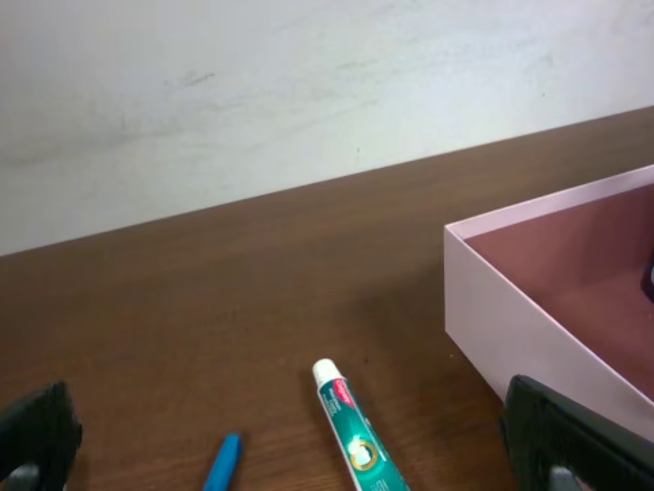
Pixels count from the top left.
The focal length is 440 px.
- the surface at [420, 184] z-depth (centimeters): 57
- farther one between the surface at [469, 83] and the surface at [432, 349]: surface at [469, 83]
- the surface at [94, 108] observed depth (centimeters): 51
